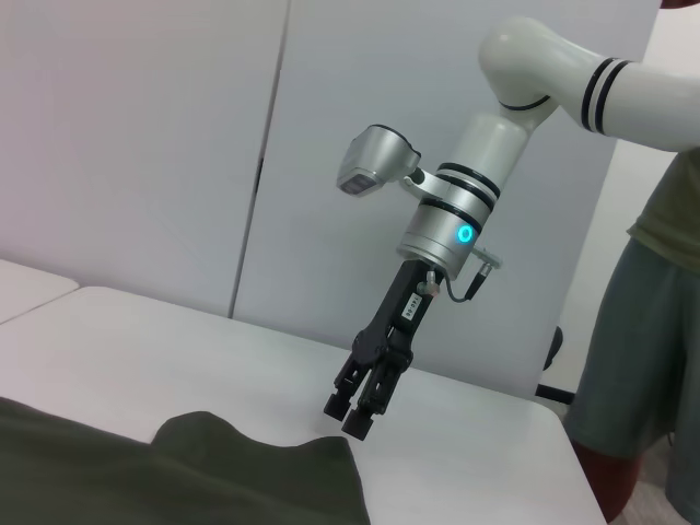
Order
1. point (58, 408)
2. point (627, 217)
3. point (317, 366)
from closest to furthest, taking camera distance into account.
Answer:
point (58, 408)
point (317, 366)
point (627, 217)

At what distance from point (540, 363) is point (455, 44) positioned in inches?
15.12

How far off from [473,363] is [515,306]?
86 millimetres

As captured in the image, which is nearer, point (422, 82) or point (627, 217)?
point (422, 82)

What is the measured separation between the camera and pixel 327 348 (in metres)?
0.802

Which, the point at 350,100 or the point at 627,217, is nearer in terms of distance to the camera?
the point at 350,100

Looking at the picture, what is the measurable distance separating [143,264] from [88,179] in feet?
0.395

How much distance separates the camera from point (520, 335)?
800 millimetres

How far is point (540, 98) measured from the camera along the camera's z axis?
0.552m

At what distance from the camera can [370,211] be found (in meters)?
0.788

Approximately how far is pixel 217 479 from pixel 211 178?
41.8cm

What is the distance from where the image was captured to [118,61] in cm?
77.5

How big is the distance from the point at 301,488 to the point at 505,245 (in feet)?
1.337

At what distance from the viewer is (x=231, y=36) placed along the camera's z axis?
2.479 feet

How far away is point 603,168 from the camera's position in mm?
756

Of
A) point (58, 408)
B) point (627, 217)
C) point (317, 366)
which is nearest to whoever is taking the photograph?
point (58, 408)

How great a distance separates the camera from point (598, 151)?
75.0 cm

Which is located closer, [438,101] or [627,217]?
[438,101]

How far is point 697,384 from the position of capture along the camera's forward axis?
84.0cm

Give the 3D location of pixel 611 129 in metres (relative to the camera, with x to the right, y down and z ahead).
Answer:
(0.203, -0.104, 0.507)

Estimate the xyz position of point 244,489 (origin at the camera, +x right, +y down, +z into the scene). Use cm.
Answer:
(-6.8, 15.5, 46.5)

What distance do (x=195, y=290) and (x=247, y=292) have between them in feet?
0.217

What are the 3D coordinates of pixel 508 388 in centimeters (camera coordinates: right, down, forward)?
(20.0, 14.8, 81.0)
